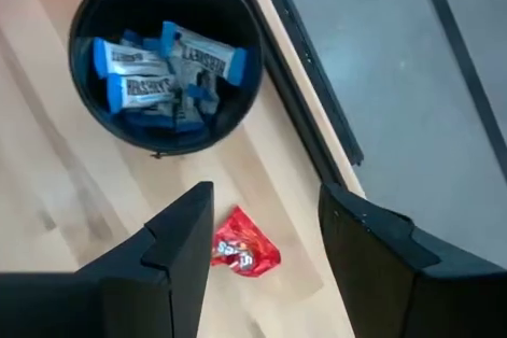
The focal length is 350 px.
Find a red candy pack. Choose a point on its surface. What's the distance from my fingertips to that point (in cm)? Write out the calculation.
Where the fingertips would meet: at (276, 203), depth ≈ 10.9 cm
Red candy pack: at (245, 250), depth ≈ 37.3 cm
Forward = object depth − fingertip depth = 37.3 − 10.9 = 26.4 cm
Right of the fingertips ≈ -0.7 cm
Down from the fingertips ≈ 9.5 cm
Straight-line distance = √(forward² + right² + down²) = √(26.4² + (-0.7)² + 9.5²) = 28.1 cm
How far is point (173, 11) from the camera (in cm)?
32.8
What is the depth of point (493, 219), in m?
1.460
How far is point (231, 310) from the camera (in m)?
0.387
